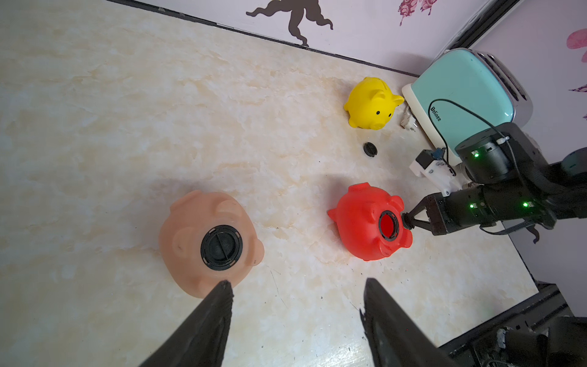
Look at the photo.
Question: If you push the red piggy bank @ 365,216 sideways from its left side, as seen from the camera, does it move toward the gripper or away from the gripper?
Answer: Away from the gripper

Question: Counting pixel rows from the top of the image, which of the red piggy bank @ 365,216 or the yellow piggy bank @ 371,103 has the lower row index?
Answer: The yellow piggy bank

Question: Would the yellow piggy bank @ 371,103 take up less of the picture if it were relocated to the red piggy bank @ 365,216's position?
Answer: No

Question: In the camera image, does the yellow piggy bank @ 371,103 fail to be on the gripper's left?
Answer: Yes

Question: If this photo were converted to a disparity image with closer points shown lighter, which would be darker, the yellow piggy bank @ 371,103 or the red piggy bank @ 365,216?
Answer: The yellow piggy bank

